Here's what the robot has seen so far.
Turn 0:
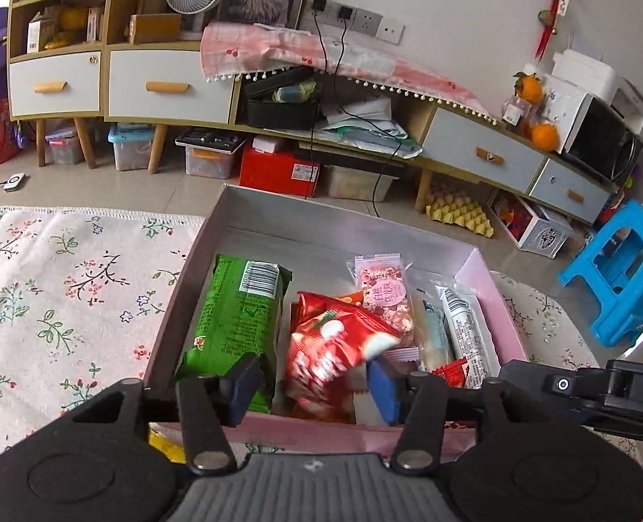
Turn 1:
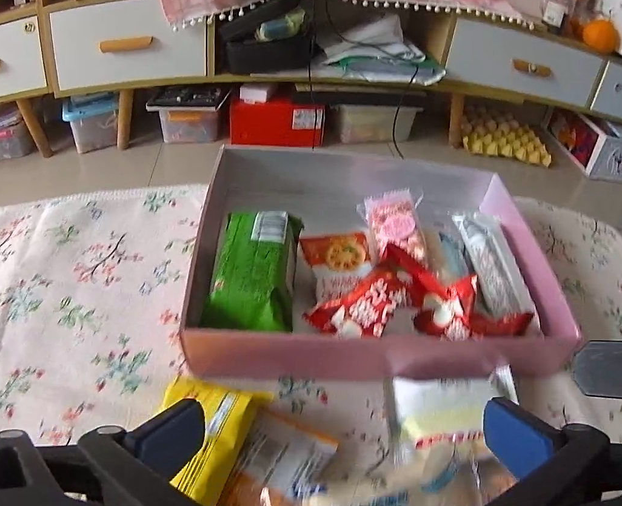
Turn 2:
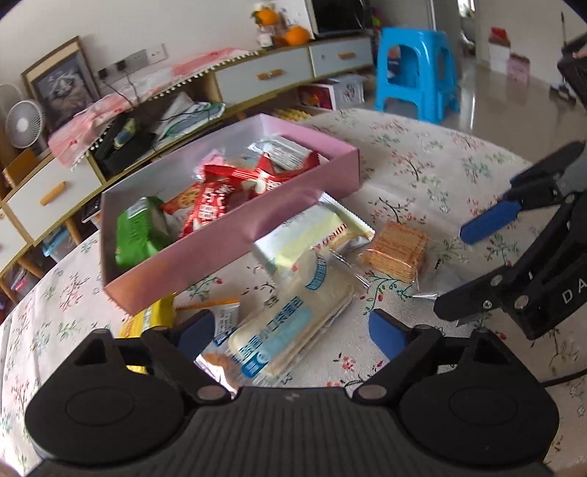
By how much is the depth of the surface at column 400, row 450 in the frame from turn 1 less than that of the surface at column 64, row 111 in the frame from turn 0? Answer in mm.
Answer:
501
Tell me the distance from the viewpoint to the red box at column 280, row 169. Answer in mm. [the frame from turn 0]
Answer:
965
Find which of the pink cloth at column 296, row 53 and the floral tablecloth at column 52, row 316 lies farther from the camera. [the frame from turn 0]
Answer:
pink cloth
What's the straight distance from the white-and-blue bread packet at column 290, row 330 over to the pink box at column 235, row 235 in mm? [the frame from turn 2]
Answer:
95
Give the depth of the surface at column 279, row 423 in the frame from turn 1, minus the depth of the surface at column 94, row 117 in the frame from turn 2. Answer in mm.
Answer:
-433
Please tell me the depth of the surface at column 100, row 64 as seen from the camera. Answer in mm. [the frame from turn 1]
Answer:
884
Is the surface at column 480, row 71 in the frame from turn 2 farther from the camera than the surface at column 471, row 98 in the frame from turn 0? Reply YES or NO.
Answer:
YES
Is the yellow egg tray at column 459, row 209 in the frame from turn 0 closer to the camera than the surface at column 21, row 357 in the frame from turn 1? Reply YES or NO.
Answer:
NO
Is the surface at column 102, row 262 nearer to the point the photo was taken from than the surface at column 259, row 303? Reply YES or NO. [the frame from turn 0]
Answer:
NO
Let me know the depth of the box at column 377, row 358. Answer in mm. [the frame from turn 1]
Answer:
253
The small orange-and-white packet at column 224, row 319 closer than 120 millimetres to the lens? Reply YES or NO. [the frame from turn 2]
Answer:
NO
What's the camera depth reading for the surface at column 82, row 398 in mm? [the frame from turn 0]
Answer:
156
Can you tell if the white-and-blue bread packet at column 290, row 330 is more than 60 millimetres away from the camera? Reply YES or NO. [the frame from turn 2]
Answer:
YES
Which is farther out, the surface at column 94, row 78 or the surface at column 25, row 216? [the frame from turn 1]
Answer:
surface at column 94, row 78
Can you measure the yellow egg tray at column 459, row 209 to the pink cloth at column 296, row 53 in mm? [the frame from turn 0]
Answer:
787
